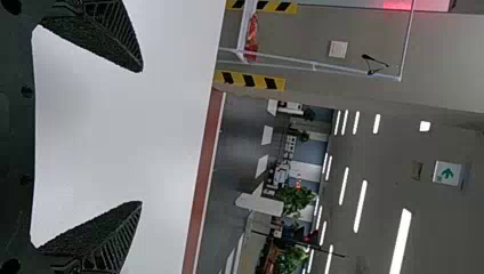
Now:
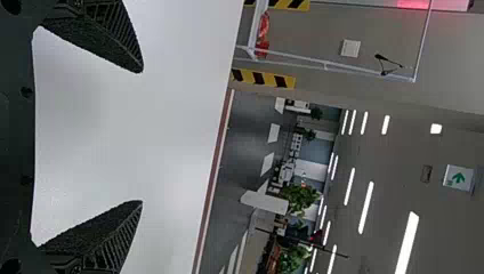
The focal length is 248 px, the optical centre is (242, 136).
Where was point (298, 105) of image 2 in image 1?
[291, 107]
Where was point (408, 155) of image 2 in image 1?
[399, 153]
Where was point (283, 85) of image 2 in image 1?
[273, 86]
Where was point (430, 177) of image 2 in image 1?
[421, 174]
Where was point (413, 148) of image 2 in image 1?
[404, 146]
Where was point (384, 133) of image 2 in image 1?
[375, 132]
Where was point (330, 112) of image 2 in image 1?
[323, 113]
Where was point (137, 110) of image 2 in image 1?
[117, 109]
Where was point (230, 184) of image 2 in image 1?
[224, 187]
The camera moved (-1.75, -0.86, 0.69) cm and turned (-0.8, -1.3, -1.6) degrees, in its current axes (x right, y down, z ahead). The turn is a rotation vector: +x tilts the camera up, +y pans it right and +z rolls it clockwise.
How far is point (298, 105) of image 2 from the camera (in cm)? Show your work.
In image 1: (291, 107)
Lens distortion: small
With the camera's turn undone = (291, 107) rotated by (0.8, 1.3, 1.6) degrees = (298, 105)
Disparity in x = 298 − 298 = 0 px, too small to triangulate
Estimated depth ≈ 877.4 cm
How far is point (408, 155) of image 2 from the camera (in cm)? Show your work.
In image 1: (399, 153)
Lens distortion: small
With the camera's turn undone = (399, 153) rotated by (0.8, 1.3, 1.6) degrees = (406, 154)
Disparity in x = 406 − 408 = -2 px, too small to triangulate
Estimated depth ≈ 415.8 cm
